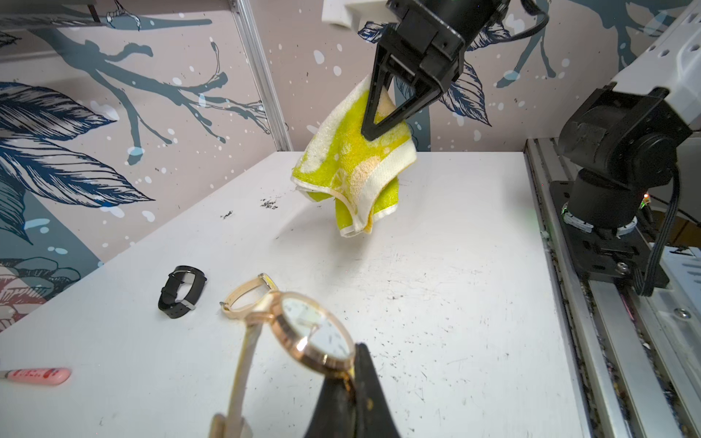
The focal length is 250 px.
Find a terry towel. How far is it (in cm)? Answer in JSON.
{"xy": [347, 168], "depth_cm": 26.3}
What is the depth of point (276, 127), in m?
0.854
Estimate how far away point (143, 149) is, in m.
0.543
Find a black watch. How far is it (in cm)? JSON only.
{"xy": [176, 307], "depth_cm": 32.1}
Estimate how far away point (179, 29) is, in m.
0.581
